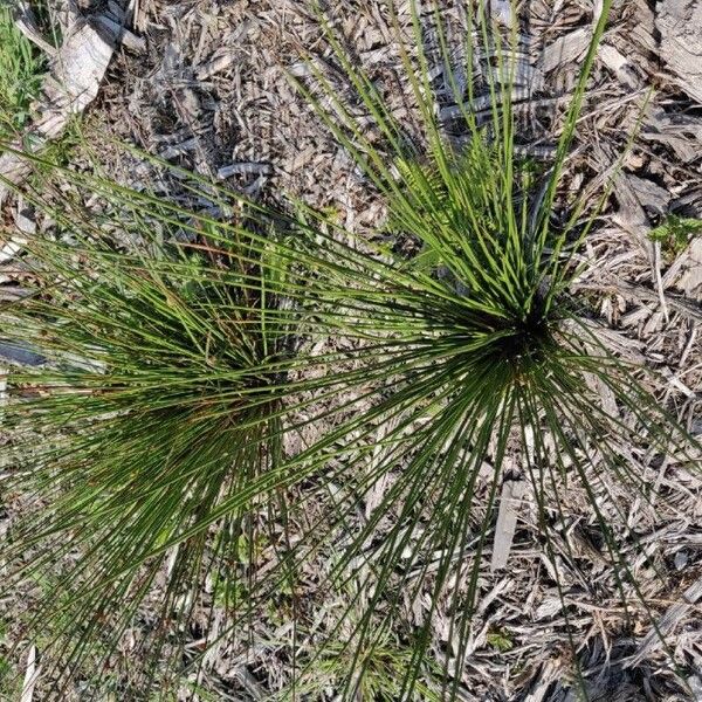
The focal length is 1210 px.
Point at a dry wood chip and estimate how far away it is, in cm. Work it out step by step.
Pixel: (507, 522)
Endpoints: (496, 570), (516, 480)
Apparent size = √((516 − 496)² + (570 − 480)²) = 92 px
Real size ≈ 9.0 cm
Distance from the camera = focal length × real size ÷ apparent size = 1210 × 9.0 ÷ 92 = 118.4 cm
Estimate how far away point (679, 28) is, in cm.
108.1
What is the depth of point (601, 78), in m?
1.128
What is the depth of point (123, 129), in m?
1.319
